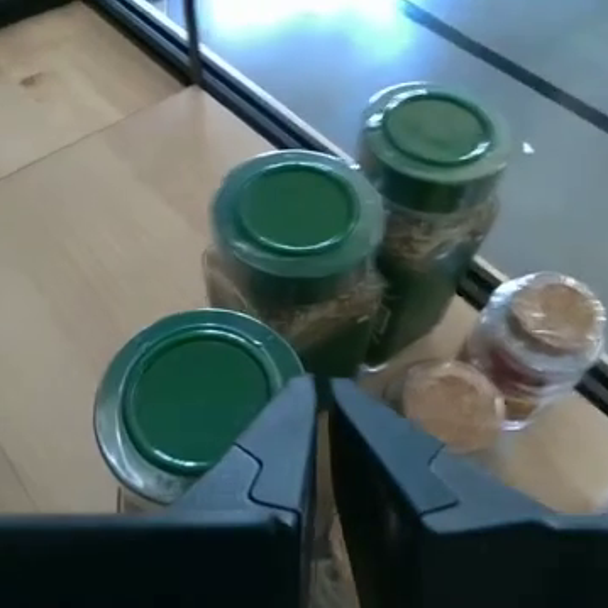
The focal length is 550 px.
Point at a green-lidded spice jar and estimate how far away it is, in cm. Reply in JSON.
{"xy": [195, 376], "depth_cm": 11.7}
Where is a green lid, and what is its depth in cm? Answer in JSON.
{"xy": [297, 209], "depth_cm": 14.1}
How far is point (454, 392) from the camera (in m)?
0.165
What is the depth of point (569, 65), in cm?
176.6
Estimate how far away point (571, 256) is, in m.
1.334
